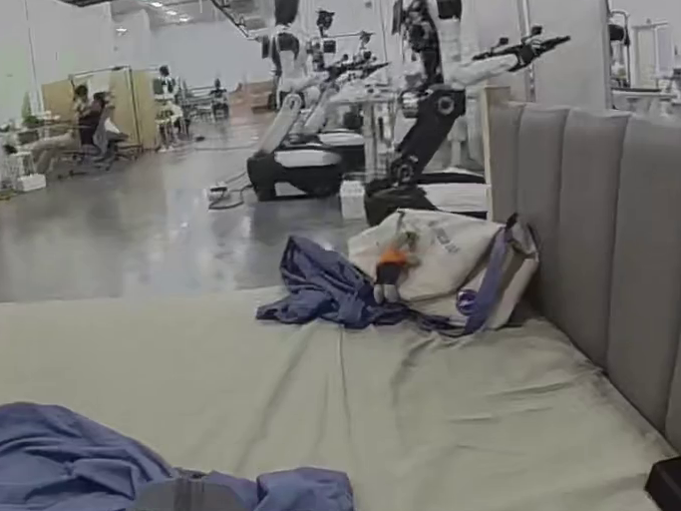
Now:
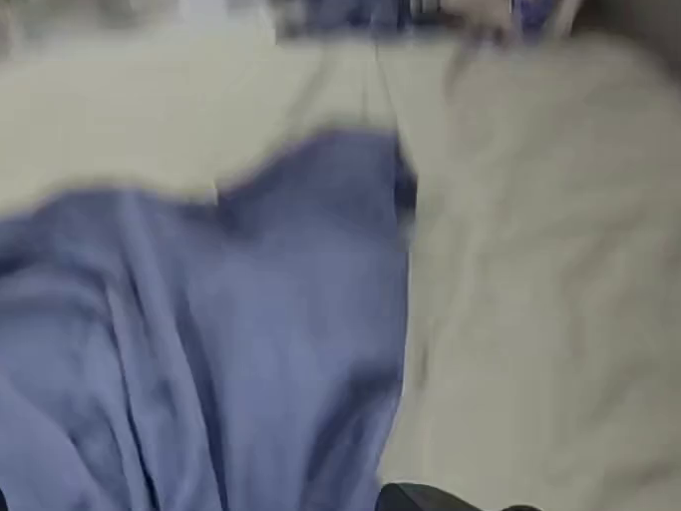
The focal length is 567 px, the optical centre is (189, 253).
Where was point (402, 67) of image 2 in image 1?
[360, 364]
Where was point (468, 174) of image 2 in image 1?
[400, 475]
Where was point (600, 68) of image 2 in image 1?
[526, 363]
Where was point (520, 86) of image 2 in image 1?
[456, 384]
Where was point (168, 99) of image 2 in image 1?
[164, 378]
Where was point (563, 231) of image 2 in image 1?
out of view
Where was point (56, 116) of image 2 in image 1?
[66, 377]
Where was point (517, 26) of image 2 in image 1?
[462, 320]
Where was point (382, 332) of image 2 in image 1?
out of view
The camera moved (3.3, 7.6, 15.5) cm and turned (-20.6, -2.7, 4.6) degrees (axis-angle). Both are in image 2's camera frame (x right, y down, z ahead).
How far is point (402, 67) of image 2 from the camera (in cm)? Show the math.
Match in image 1: (360, 364)
Lens distortion: too large to triangulate
Depth by eye ~ 64.1 cm
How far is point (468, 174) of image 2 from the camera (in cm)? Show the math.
Match in image 1: (400, 475)
Lens distortion: too large to triangulate
Depth by eye ~ 43.0 cm
